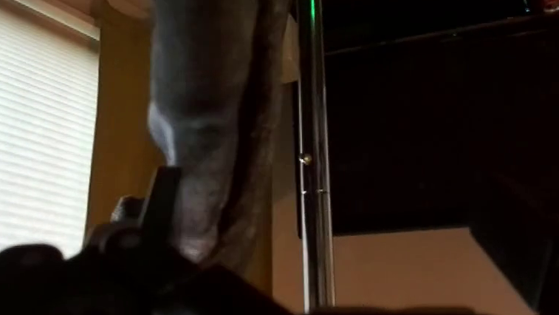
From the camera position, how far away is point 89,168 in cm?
132.3

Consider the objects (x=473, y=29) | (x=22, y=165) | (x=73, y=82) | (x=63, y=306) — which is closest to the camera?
(x=63, y=306)

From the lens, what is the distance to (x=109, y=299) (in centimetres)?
11.2

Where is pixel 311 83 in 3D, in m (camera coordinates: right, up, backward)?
(0.030, 0.073, -0.531)

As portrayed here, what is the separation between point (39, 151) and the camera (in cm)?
123.5

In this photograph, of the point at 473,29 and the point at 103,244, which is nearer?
the point at 103,244

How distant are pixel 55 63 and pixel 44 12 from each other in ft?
0.479

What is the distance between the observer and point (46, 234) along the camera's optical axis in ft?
3.932

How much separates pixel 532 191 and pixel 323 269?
133.5 cm

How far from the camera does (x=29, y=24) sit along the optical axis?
132.2 centimetres

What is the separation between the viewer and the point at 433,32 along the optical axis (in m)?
1.875

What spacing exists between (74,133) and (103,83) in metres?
0.156

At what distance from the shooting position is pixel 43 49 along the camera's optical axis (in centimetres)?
132.9

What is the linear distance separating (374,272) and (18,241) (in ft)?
3.723

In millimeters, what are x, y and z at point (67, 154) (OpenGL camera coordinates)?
(-522, 5, -1291)

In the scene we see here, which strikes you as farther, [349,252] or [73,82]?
[349,252]

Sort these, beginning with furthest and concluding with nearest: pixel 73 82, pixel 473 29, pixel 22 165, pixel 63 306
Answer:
pixel 473 29 > pixel 73 82 > pixel 22 165 > pixel 63 306

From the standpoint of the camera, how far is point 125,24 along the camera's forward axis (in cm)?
150.3

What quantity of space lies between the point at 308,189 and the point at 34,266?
0.403 metres

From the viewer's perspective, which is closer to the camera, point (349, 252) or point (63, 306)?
point (63, 306)

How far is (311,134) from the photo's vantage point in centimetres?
51.0

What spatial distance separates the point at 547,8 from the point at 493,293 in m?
0.861

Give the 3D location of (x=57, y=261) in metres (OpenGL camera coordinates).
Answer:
(-0.044, -0.021, -0.105)
